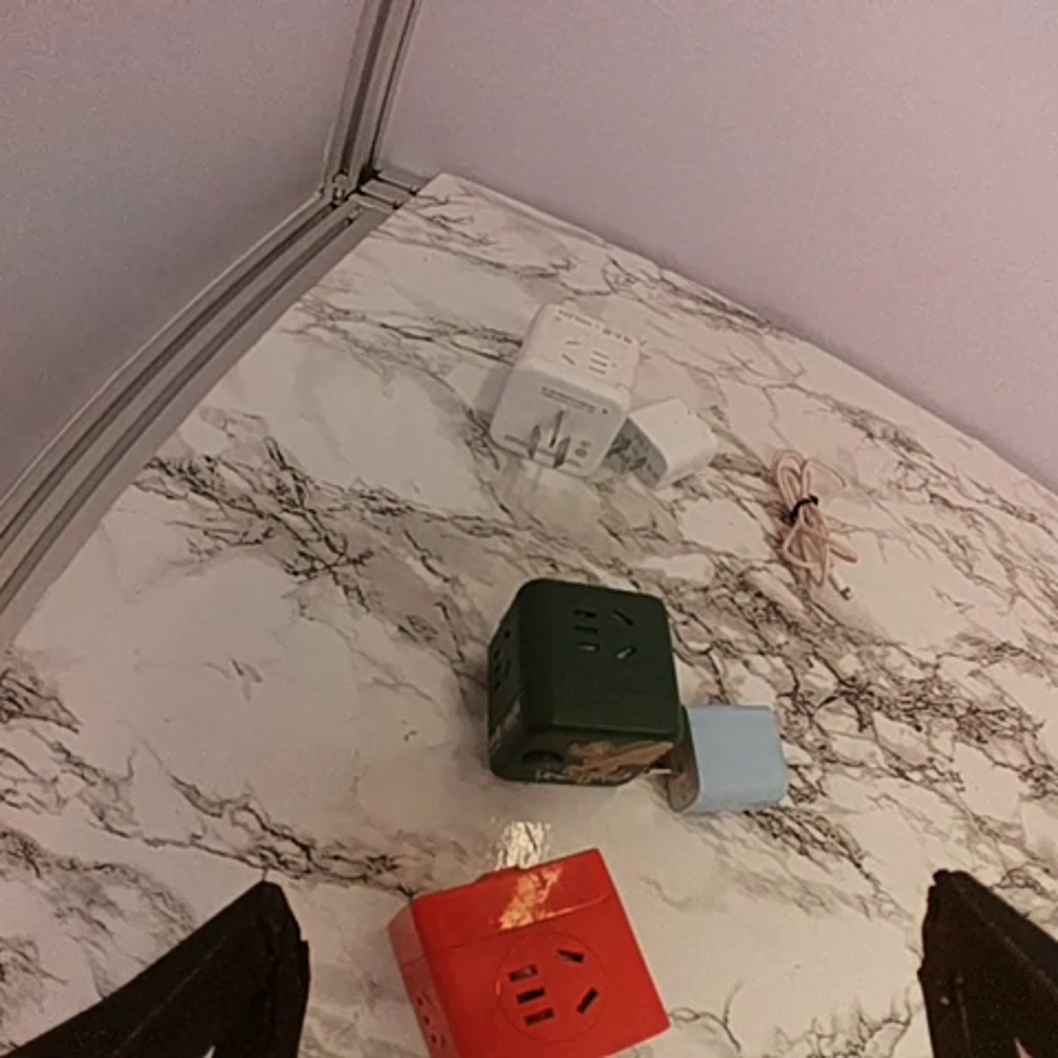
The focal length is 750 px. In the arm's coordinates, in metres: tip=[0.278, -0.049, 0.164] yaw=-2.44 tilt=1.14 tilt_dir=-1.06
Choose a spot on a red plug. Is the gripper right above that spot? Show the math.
Red plug: at (519, 959)
Where the gripper would land: (459, 979)
Error right in the picture ≈ 0.016 m
Error up in the picture ≈ 0.008 m
Picture right, in the arm's axes = (cos(yaw), sin(yaw)) = (cos(-2.44), sin(-2.44)) = (-0.764, -0.645)
Picture up, in the arm's axes = (-sin(yaw), cos(yaw)) = (0.645, -0.764)
Move = error right × picture right + error up × picture up = 0.016 × (-0.764, -0.645) + 0.008 × (0.645, -0.764) = (-0.007, -0.016) m
Goal = tip + move = (0.278, -0.049) + (-0.007, -0.016) = (0.271, -0.065) m
Distance to move = √((-0.007)² + (-0.016)²) = 0.017 m
Lined up (within 0.02 m)? 0.017 < 0.02, so yes
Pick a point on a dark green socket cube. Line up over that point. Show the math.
Dark green socket cube: at (583, 688)
Where the gripper would land: (459, 979)
Error right in the picture ≈ 0.034 m
Error up in the picture ≈ 0.096 m
Picture right, in the arm's axes = (cos(yaw), sin(yaw)) = (cos(-2.44), sin(-2.44)) = (-0.764, -0.645)
Picture up, in the arm's axes = (-sin(yaw), cos(yaw)) = (0.645, -0.764)
Move = error right × picture right + error up × picture up = 0.034 × (-0.764, -0.645) + 0.096 × (0.645, -0.764) = (0.036, -0.095) m
Goal = tip + move = (0.278, -0.049) + (0.036, -0.095) = (0.314, -0.144) m
Distance to move = √(0.036² + (-0.095)²) = 0.102 m
Lined up already (within 0.02 m)? 0.102 ≥ 0.02, so no
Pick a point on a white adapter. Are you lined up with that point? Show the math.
White adapter: at (563, 406)
Where the gripper would land: (459, 979)
Error right in the picture ≈ 0.027 m
Error up in the picture ≈ 0.243 m
Picture right, in the arm's axes = (cos(yaw), sin(yaw)) = (cos(-2.44), sin(-2.44)) = (-0.764, -0.645)
Picture up, in the arm's axes = (-sin(yaw), cos(yaw)) = (0.645, -0.764)
Move = error right × picture right + error up × picture up = 0.027 × (-0.764, -0.645) + 0.243 × (0.645, -0.764) = (0.136, -0.203) m
Goal = tip + move = (0.278, -0.049) + (0.136, -0.203) = (0.414, -0.252) m
Distance to move = √(0.136² + (-0.203)²) = 0.244 m
Lined up (within 0.02 m)? 0.244 ≥ 0.02, so no
